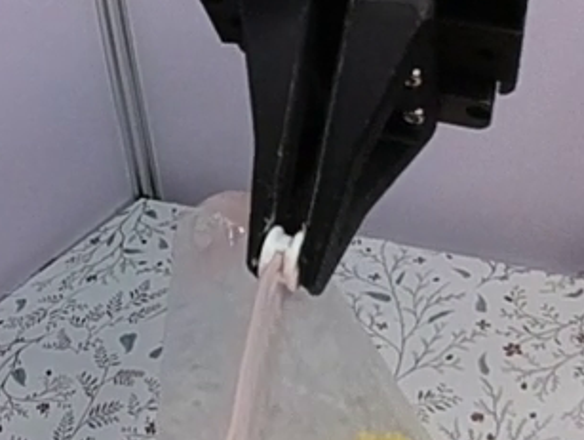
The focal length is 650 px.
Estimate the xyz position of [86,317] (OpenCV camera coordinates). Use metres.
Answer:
(-0.226, 0.108, 0.687)

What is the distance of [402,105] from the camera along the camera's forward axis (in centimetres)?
18.7

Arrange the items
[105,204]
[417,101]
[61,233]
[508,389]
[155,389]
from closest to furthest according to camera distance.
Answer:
[417,101] → [508,389] → [155,389] → [61,233] → [105,204]

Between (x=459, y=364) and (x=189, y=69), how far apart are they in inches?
20.96

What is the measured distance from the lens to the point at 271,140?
0.169 m

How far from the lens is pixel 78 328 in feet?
2.188

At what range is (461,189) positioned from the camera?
78.3 cm

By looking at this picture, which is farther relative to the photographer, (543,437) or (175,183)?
(175,183)

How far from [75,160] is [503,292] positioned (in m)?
0.572

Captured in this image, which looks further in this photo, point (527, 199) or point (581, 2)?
point (527, 199)

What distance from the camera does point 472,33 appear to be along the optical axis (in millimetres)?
180

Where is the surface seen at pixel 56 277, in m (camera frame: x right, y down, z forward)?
(-0.290, 0.071, 0.760)

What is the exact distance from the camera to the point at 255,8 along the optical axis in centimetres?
17.2

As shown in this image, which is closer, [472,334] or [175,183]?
[472,334]

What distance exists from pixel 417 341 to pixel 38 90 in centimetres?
54.3

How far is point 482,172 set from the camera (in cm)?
76.1

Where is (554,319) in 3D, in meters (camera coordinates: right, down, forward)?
(0.271, 0.100, 0.627)

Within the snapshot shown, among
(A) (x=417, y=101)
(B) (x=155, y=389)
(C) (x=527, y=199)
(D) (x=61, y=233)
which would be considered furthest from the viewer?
(D) (x=61, y=233)

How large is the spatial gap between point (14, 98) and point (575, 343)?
68.6 centimetres

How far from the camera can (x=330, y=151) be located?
164 millimetres

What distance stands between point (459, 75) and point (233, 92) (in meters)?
0.687

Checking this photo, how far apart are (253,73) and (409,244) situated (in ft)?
2.301

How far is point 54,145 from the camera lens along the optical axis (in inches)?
31.71
